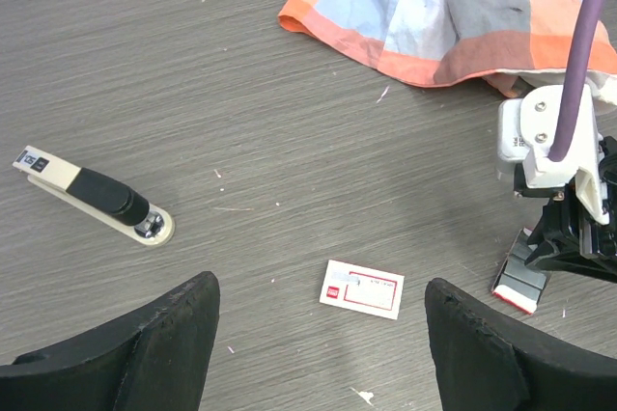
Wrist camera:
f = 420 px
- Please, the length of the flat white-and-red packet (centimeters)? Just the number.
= 6.9
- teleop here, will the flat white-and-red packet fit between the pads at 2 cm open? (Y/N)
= N
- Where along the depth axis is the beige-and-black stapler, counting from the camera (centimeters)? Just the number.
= 32.6
